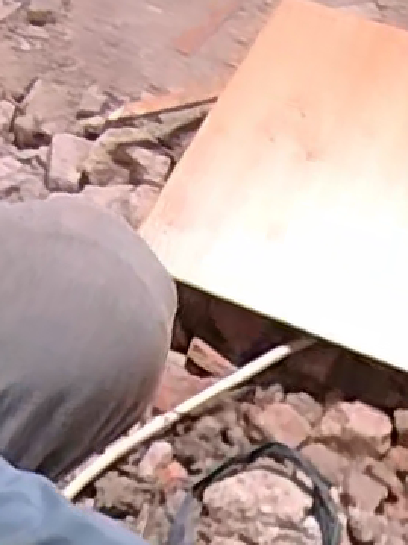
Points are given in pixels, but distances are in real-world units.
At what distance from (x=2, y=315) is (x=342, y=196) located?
46.1 cm

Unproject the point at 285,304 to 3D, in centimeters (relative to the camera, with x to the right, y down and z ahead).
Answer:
(6.5, 2.4, 69.7)

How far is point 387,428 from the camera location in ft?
2.239

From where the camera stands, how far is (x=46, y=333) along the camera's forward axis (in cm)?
36.0

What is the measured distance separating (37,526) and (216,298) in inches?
16.02

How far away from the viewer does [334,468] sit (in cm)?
66.5

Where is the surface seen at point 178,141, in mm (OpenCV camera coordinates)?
(-27, -134, 873)

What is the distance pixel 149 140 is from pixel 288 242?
0.223m

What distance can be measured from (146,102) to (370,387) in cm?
37.9

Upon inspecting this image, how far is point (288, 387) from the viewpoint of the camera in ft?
2.359

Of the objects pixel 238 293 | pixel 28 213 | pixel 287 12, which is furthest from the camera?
pixel 287 12

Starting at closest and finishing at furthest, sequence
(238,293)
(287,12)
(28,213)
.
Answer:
(28,213), (238,293), (287,12)

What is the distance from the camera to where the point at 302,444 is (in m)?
0.675

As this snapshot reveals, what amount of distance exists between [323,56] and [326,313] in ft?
1.067

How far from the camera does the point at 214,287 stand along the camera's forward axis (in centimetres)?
70.6

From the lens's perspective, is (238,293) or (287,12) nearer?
(238,293)

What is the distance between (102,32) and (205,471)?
1.806ft

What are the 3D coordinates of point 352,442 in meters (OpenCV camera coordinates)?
(0.112, 0.126, 0.678)

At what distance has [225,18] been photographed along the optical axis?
3.261 ft

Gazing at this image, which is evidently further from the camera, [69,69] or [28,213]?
[69,69]

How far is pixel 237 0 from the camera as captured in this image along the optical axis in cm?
101.7

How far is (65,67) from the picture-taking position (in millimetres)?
968
